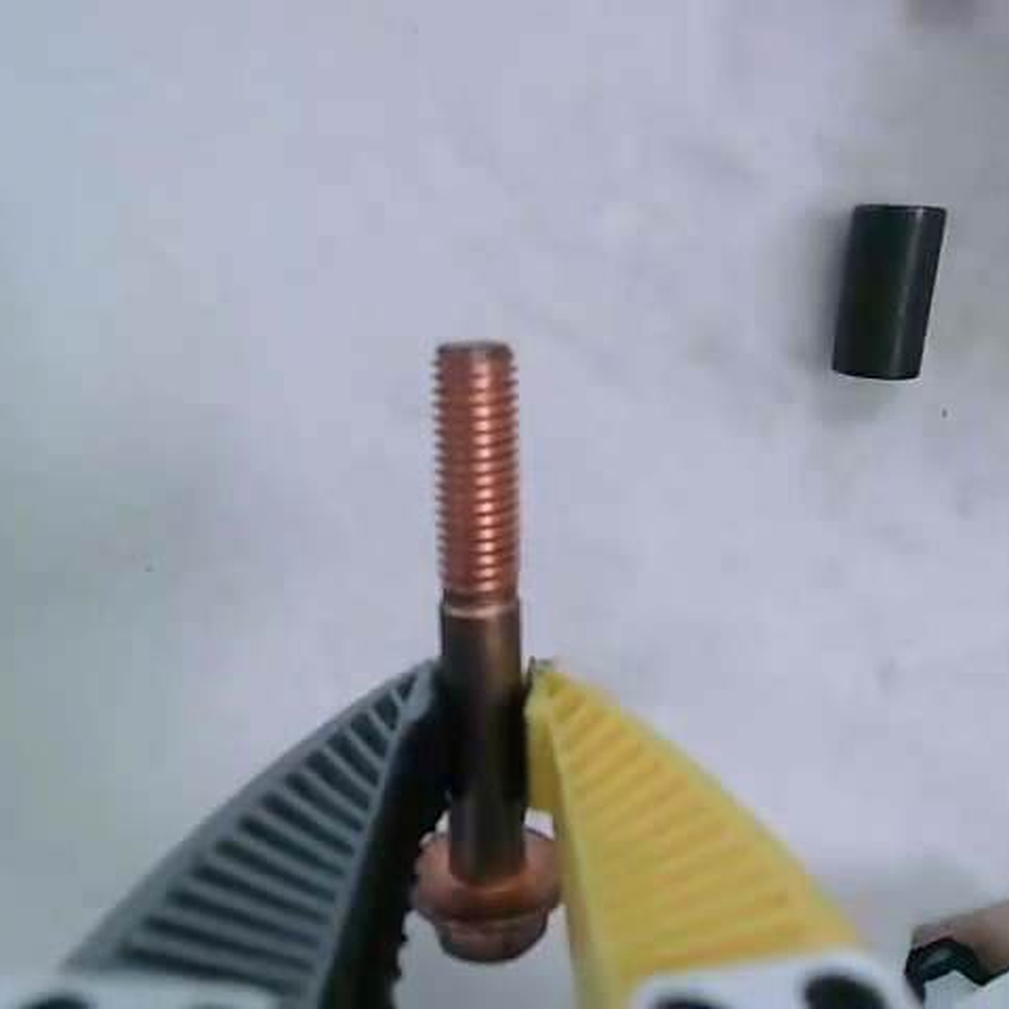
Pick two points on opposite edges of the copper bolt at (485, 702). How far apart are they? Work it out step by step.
Physical size ≈ 8.0 cm
Opposite edges: (485, 343), (485, 959)
Apparent size = 959 - 343 = 616 px
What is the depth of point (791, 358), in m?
0.212
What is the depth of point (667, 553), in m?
0.229
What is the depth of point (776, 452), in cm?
21.9
